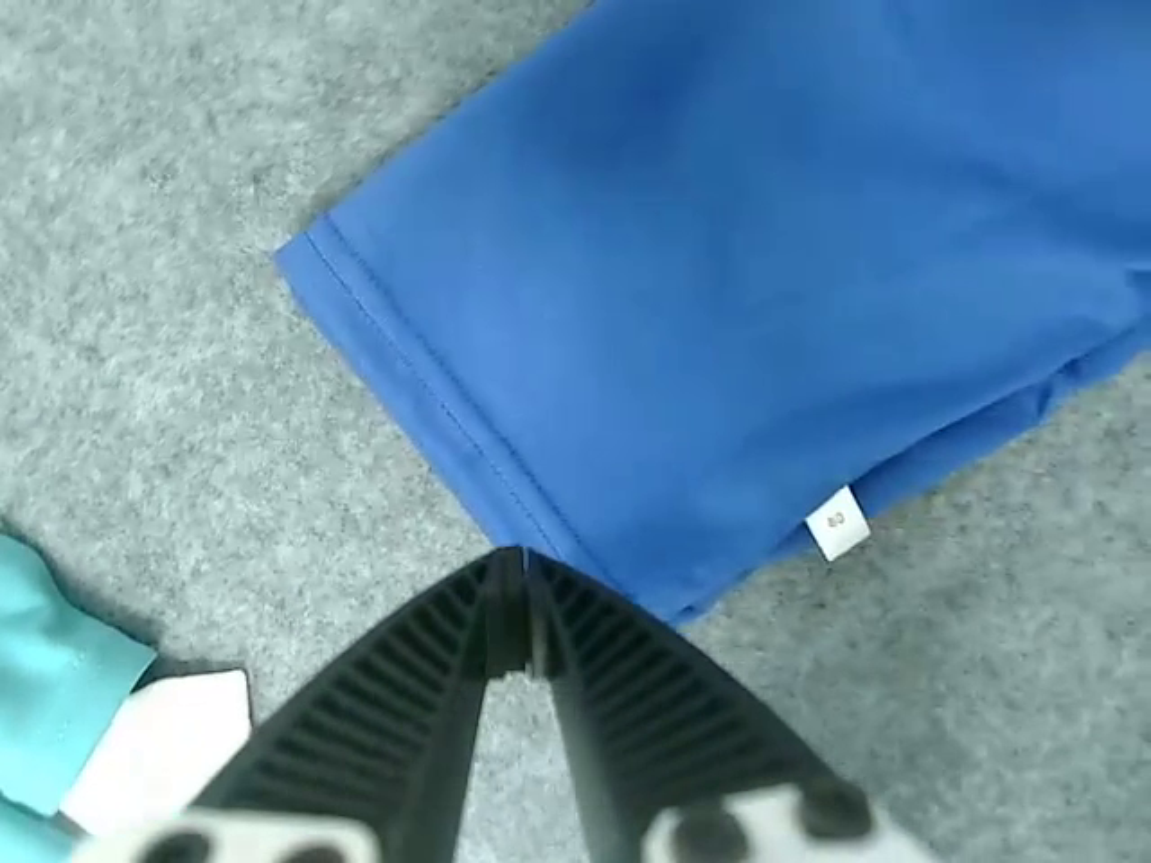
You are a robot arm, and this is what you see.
Give the depth of the tag located at (837, 525) relative to the camera.
1) 132 mm
2) 76 mm
3) 395 mm
4) 228 mm
4
is the tag located at (837, 525) over 40 mm wide
1) Yes
2) No
2
How much is the distance from the blue shirt located at (756, 270) to the tag located at (837, 525)?
1) 45 mm
2) 124 mm
3) 75 mm
3
How much distance separates the camera from the blue shirt located at (756, 270)?
1) 215 mm
2) 382 mm
1
